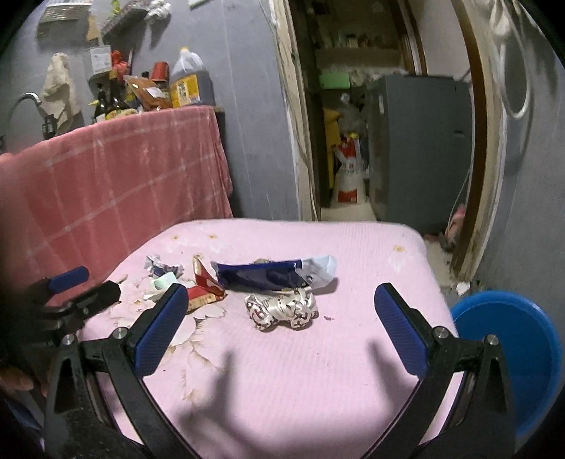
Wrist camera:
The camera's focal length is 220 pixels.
depth reading for the long dark blue wrapper near (268, 275):
20 cm.
estimated 3D distance, the crumpled white-and-blue wrapper near (162, 267) to the crumpled silver wrapper near (283, 309):
17 cm.
the red wrapper near (205, 288) / the long dark blue wrapper near (268, 275) distance:
7 cm.
camera depth of the red wrapper near (205, 288):
21 cm.
which farther the crumpled silver wrapper near (283, 309) or the oil jug near (189, 83):
The oil jug.
range to the spot at (347, 43):
129 cm.
